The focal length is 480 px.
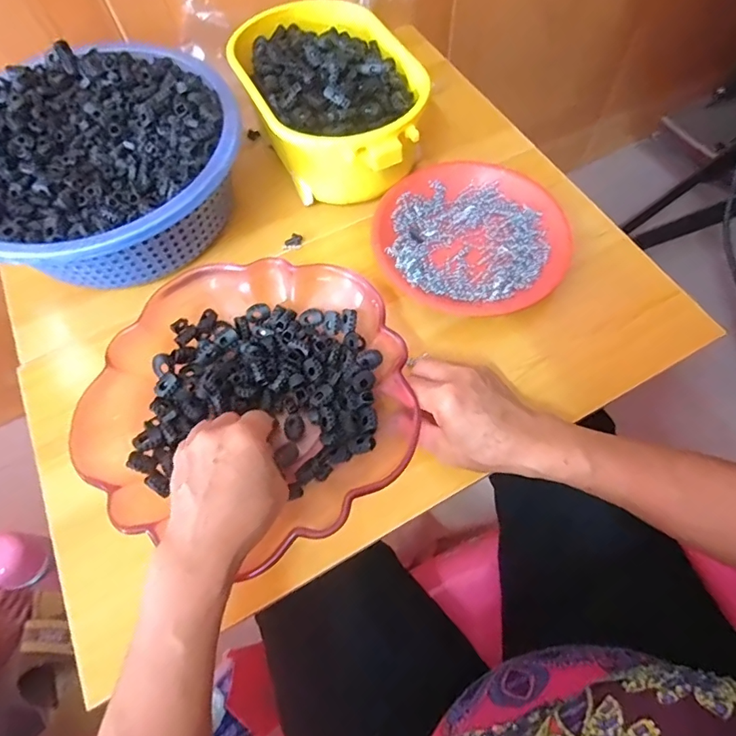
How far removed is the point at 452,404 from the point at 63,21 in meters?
0.569

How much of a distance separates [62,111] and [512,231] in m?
0.450

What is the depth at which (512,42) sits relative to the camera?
51.58 inches

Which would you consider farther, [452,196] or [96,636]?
[452,196]

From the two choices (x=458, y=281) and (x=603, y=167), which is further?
(x=603, y=167)

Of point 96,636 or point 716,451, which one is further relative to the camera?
point 716,451

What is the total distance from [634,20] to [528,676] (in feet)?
4.552

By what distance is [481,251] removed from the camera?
48.2 centimetres

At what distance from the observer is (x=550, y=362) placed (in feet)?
1.451

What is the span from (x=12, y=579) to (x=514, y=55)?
162.0cm

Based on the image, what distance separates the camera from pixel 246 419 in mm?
339

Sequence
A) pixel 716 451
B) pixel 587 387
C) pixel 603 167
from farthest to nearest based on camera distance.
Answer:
pixel 603 167 → pixel 716 451 → pixel 587 387

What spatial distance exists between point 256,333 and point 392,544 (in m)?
0.418

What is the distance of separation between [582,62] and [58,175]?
54.21 inches

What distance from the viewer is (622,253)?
0.474 meters

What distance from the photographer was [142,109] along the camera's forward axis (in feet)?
1.492

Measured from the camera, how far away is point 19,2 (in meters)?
0.477

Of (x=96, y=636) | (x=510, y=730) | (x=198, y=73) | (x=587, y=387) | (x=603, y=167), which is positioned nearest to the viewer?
(x=510, y=730)

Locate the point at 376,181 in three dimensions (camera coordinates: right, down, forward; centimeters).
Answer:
(0.9, -19.1, 48.2)

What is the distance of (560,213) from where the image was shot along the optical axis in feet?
1.557

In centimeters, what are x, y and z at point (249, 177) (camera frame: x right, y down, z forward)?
(-14.1, -22.8, 57.0)

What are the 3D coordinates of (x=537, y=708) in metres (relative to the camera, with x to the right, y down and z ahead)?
(0.114, 0.228, 0.327)

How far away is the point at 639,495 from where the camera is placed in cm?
32.4
